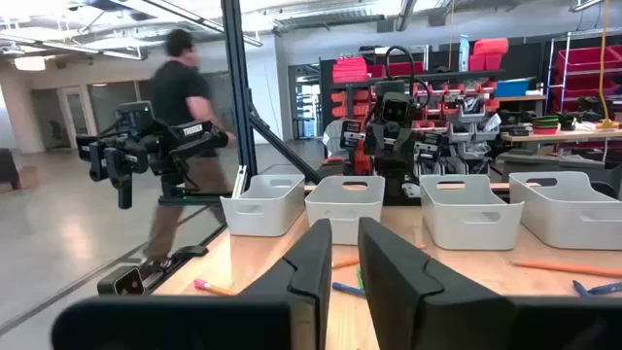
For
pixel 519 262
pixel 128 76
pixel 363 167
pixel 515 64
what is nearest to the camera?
pixel 519 262

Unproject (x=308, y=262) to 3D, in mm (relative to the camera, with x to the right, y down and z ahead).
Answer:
(-1, 19, 72)

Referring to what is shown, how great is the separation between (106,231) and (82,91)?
317.8cm

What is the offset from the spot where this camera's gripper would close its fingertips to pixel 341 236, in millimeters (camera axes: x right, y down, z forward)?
(42, 88, 454)

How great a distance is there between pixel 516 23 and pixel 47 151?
23.607ft

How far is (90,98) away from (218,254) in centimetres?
561.1

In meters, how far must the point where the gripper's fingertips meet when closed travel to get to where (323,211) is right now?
0.45

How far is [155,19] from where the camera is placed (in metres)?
4.45

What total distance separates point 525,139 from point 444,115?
21.13 inches

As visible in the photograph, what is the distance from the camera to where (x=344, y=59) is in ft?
8.95

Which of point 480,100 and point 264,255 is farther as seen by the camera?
point 480,100

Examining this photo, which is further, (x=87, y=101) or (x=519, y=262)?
(x=87, y=101)

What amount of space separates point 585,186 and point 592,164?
149.3cm

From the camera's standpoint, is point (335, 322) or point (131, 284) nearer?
point (335, 322)

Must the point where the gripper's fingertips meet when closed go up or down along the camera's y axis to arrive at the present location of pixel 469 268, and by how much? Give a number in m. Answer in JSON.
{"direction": "down", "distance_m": 0.118}

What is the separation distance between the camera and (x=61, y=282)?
6.753 feet

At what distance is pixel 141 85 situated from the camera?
192.83 inches

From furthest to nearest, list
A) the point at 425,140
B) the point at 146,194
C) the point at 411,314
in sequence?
the point at 146,194
the point at 425,140
the point at 411,314

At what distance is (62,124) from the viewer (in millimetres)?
4909

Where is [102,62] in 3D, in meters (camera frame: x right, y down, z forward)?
(-3.256, -1.770, 4.823)

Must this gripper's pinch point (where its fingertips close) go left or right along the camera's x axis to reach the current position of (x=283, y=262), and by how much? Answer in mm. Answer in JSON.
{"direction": "left", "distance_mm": 17}

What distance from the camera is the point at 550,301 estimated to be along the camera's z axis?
0.03 metres

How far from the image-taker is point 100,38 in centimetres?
476.0

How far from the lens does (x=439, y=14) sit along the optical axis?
4.46 metres

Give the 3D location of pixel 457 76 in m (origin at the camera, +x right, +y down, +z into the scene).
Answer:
(0.948, -0.659, 2.047)

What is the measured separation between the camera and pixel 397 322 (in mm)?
70

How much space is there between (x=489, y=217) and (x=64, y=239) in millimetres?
3421
